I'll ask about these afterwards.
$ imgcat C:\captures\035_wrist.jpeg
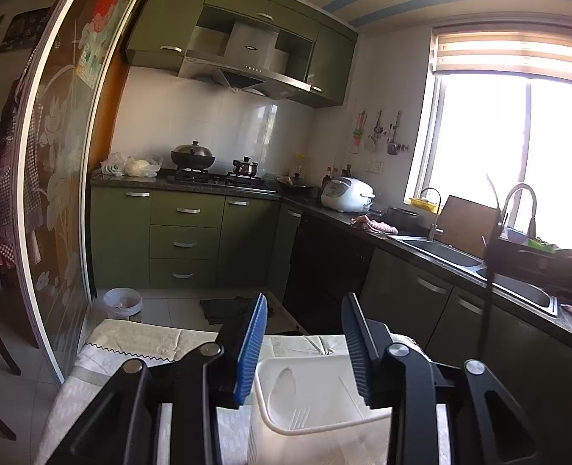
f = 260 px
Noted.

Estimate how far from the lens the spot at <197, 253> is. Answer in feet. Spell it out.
five feet
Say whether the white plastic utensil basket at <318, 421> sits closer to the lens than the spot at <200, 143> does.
yes
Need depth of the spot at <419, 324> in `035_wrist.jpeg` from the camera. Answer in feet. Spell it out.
three feet
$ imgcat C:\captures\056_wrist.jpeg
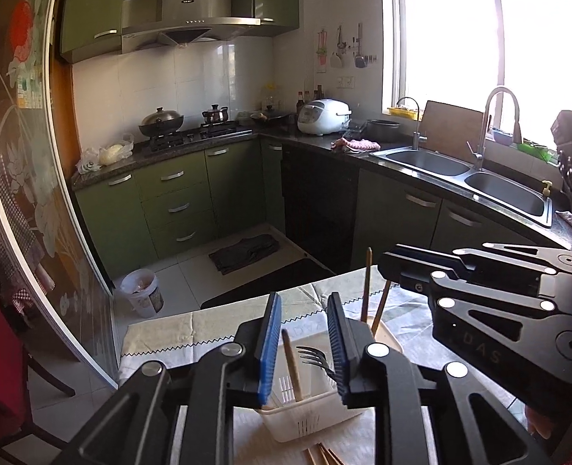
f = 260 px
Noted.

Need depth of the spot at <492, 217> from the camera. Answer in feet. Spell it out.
two feet
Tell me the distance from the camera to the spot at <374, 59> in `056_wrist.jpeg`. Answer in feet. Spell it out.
four feet
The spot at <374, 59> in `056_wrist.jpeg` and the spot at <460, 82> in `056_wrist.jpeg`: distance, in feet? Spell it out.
two feet
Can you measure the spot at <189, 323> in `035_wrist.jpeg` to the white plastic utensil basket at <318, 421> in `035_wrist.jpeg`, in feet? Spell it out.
five feet
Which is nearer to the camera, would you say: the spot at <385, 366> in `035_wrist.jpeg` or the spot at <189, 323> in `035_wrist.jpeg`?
the spot at <385, 366> in `035_wrist.jpeg`
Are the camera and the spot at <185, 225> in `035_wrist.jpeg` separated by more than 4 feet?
yes
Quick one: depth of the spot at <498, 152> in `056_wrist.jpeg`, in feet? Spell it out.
three feet
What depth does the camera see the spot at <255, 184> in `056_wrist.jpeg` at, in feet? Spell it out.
six feet
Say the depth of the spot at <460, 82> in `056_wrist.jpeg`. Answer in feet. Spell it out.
three feet
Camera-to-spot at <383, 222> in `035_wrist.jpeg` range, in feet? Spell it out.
five feet
